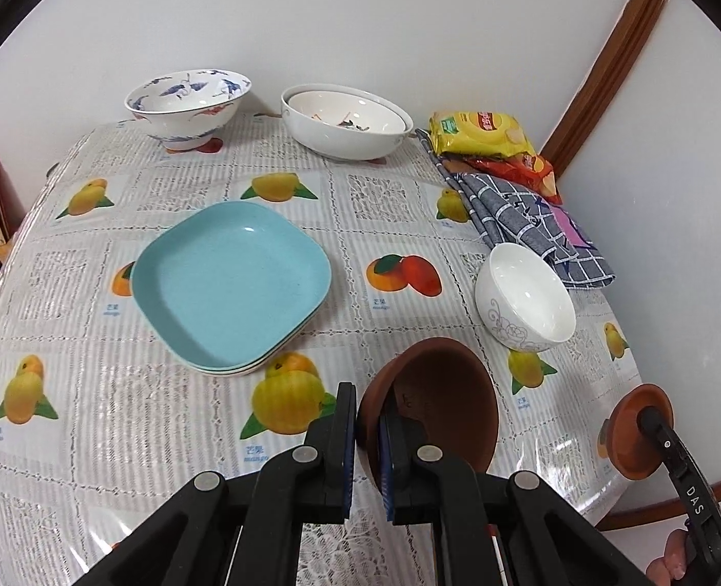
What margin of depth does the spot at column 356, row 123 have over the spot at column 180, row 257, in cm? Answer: 23.3
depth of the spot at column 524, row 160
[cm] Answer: 50.4
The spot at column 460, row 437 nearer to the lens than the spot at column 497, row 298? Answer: Yes
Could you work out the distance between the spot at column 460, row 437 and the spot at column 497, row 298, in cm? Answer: 16.8
